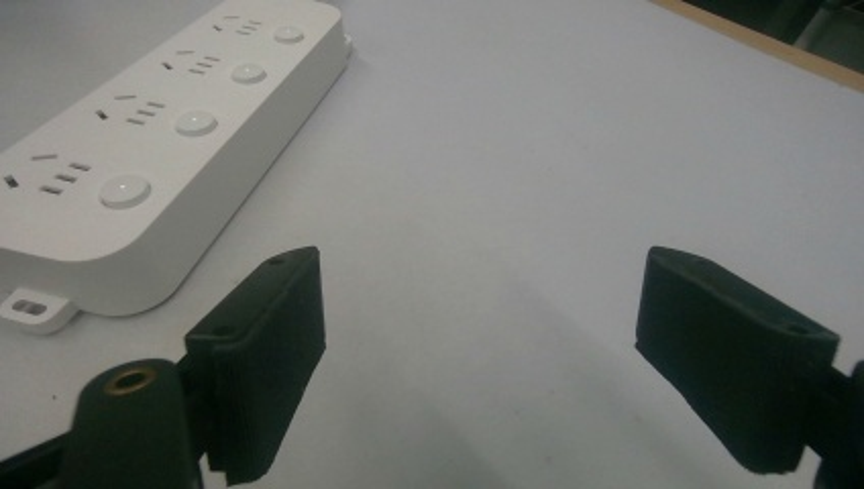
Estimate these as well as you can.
the round button @ (125, 190) measured width (centimeters): 1.5
the round button @ (125, 190) depth value (centimeters): 14.9
